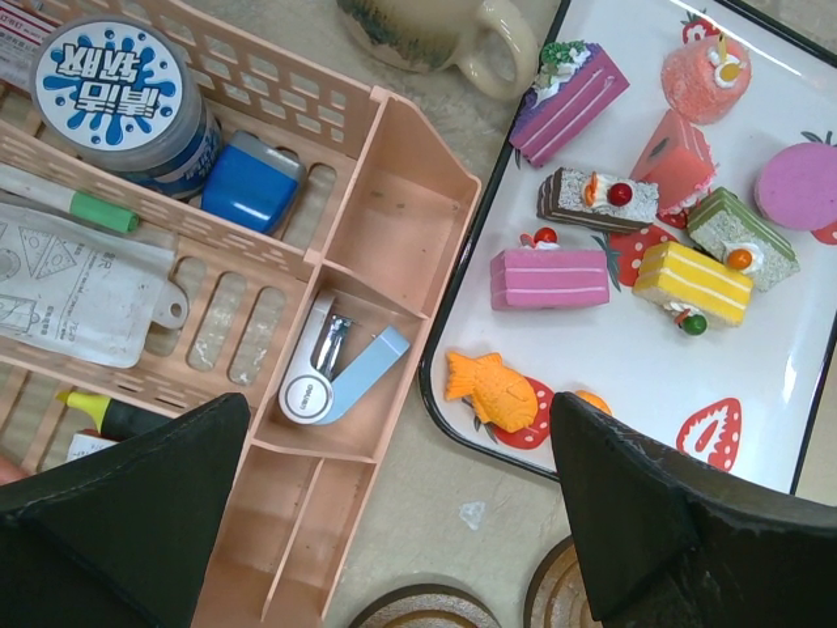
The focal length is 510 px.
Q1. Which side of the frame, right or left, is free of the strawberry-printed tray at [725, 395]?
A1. left

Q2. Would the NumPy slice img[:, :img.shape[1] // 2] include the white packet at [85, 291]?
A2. yes

